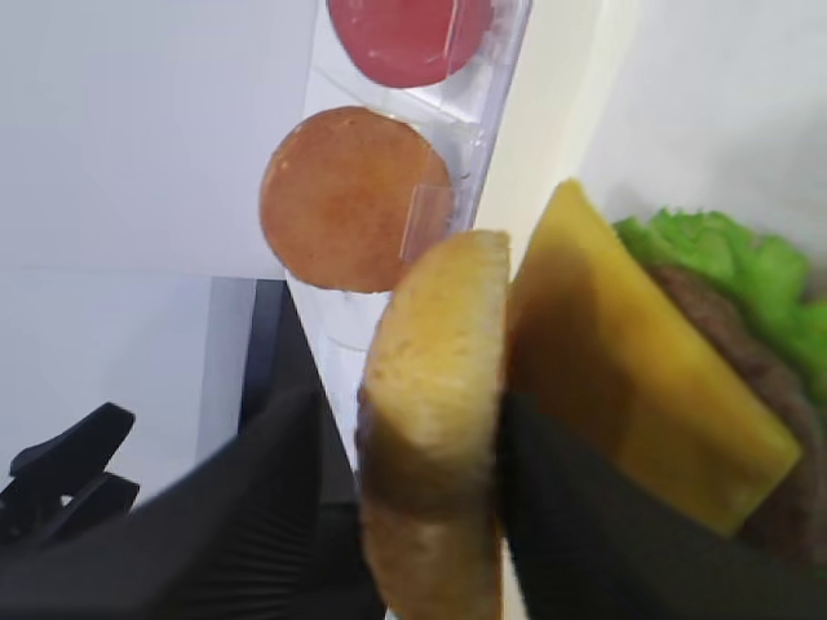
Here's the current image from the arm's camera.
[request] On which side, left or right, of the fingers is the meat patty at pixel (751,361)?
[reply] Right.
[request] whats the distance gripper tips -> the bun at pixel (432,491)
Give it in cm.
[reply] Around 1.7 centimeters.
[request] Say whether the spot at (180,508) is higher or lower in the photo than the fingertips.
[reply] Lower.
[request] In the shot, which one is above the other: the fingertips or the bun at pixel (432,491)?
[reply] The fingertips.
